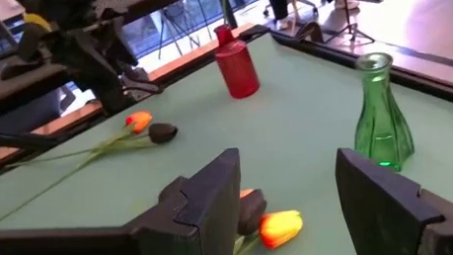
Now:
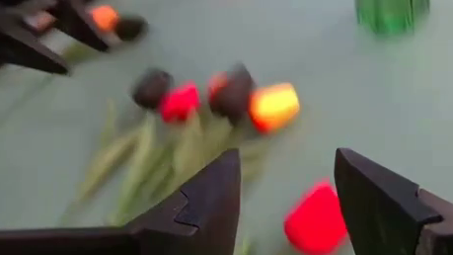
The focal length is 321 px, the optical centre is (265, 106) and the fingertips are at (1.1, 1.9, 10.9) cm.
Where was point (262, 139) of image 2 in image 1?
out of view
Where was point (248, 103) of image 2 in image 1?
[260, 222]
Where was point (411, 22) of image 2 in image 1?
[398, 162]
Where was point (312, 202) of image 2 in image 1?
out of view
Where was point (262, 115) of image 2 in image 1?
[271, 233]
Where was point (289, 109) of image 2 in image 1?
[294, 228]
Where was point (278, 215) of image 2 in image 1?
out of view
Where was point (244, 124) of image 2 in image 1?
[254, 241]
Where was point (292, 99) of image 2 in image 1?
[297, 221]
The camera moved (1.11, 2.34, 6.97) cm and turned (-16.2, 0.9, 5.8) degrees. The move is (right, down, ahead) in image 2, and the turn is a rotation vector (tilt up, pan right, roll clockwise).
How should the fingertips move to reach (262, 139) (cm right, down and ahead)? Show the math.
Same point in image 1: out of view, so can't triangulate
Estimated depth ~ 27.4 cm
Right of the camera = (x - centre x) * depth / focal length = (262 - 265) * 27.4 / 321 = -0.3 cm
Down from the camera = (y - centre y) * depth / focal length = (139 - 106) * 27.4 / 321 = 2.8 cm
Offset = (right, down, depth) - fingertips = (-0.3, 2.8, 27.4) - (1.1, 1.9, 10.9) = (-1.4, 0.9, 16.5) cm
Is that point where the fingertips would close? no
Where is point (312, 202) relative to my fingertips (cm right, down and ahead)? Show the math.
Same point in image 1: out of view, so can't triangulate
Estimated depth ~ 20.2 cm
Right of the camera = (x - centre x) * depth / focal length = (312 - 265) * 20.2 / 321 = 3.0 cm
Down from the camera = (y - centre y) * depth / focal length = (202 - 106) * 20.2 / 321 = 6.0 cm
Offset = (right, down, depth) - fingertips = (3.0, 6.0, 20.2) - (1.1, 1.9, 10.9) = (1.9, 4.1, 9.3) cm
Is that point where the fingertips would close? no
